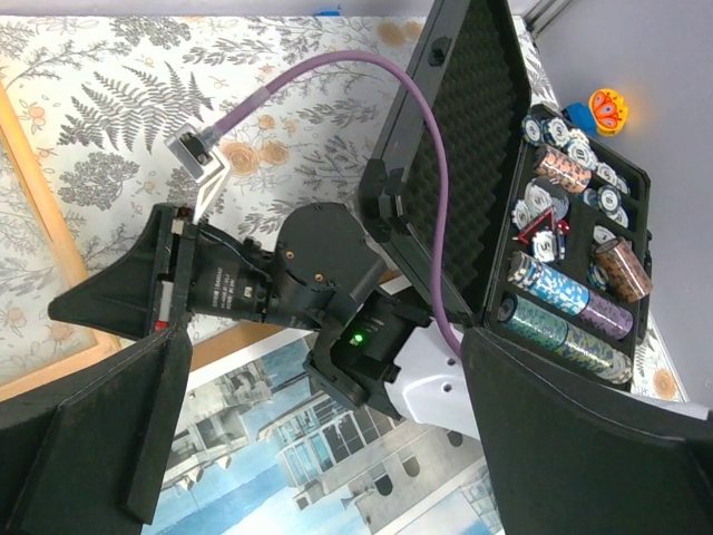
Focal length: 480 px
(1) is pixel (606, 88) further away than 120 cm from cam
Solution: no
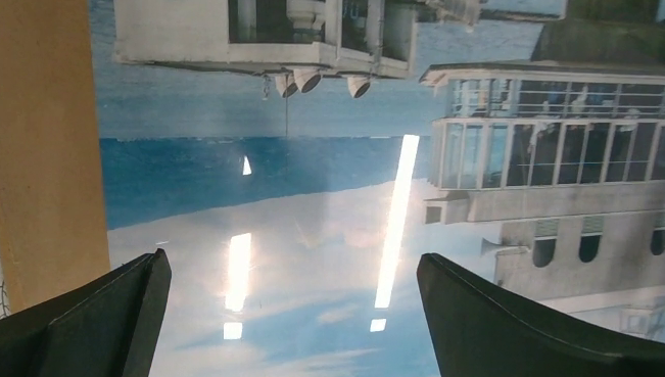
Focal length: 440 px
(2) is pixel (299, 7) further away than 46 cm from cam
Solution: no
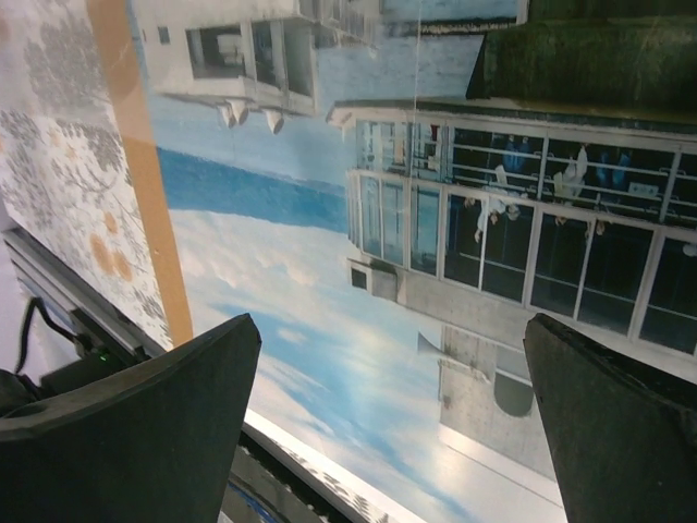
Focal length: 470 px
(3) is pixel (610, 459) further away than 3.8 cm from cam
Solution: yes
